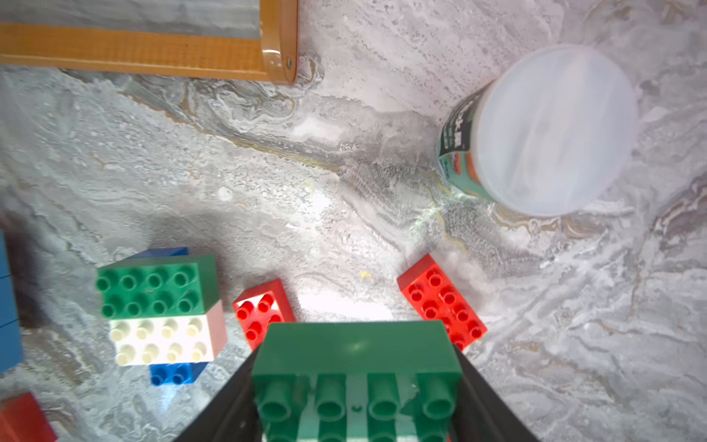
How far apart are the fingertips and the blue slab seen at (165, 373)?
0.167 m
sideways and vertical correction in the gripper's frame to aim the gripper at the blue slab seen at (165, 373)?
left: 0.135 m; down: 0.085 m
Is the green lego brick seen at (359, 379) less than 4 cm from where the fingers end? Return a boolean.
true
